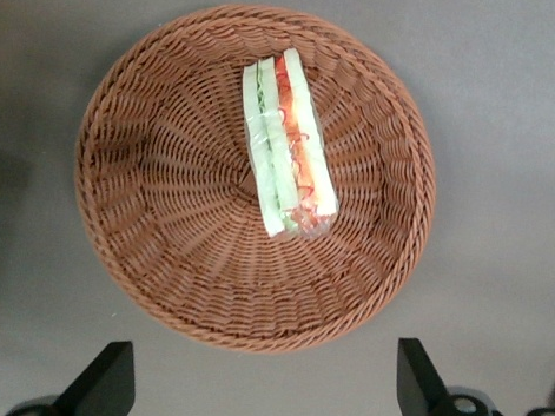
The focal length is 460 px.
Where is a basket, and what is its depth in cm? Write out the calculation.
Pixel: (129, 169)
Edges: (129, 51), (384, 306)
Size in the image = √((384 − 129)² + (306 − 51)²) = 361 px
Real size ≈ 29.2 cm
Depth = focal length × real size / size in the image = 460 × 29.2 / 361 = 37.2 cm
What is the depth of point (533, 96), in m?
0.405
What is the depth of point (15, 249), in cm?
44.7
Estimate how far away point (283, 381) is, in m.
0.478
